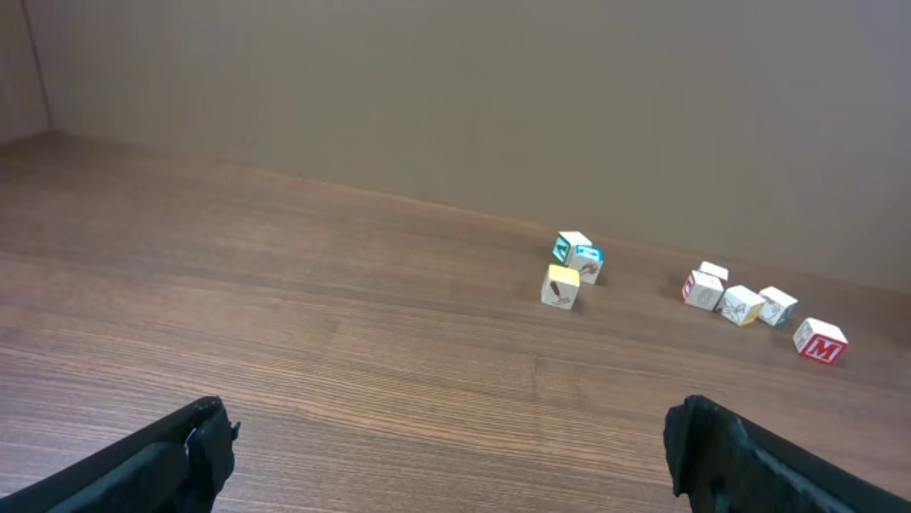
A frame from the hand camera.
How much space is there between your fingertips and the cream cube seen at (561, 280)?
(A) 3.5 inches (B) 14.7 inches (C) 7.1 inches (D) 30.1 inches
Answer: B
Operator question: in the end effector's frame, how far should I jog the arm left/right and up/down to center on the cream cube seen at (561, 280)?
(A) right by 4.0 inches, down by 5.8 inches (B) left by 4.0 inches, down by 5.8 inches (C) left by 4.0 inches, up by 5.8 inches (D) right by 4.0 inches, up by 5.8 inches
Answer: A
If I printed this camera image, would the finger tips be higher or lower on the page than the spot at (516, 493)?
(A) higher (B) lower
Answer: A
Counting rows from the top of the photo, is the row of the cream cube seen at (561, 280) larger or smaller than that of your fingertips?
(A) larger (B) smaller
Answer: B
